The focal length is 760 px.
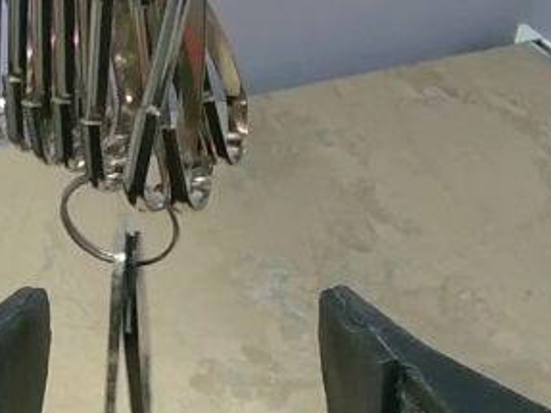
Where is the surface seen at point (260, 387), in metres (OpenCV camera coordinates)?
(-0.010, 0.106, 0.444)

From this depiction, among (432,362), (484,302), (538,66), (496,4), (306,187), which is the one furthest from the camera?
(496,4)

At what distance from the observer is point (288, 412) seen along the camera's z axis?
0.431 m

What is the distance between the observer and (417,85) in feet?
2.284

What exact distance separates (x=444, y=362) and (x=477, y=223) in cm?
46.8

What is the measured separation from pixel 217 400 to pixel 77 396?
8.2cm

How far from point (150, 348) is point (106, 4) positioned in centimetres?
35.9

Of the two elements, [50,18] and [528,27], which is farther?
[528,27]

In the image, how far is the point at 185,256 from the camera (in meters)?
0.522

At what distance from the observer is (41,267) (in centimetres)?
50.9

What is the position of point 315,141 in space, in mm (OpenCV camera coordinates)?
(31, -53, 629)

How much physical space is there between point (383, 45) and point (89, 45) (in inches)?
25.70

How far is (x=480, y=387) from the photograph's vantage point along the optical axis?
0.097 m

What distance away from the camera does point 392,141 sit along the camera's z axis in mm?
632

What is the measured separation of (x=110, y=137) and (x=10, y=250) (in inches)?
16.39

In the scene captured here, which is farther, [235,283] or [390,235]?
[390,235]

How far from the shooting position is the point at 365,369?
110 millimetres

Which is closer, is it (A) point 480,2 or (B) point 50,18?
(B) point 50,18

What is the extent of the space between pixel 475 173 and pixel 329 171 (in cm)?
11.2

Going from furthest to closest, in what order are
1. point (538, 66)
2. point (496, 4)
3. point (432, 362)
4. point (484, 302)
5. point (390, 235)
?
point (496, 4)
point (538, 66)
point (390, 235)
point (484, 302)
point (432, 362)

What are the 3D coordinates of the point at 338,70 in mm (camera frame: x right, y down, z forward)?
(60, -133, 753)

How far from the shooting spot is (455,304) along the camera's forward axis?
499 mm

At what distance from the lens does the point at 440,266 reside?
1.723 ft
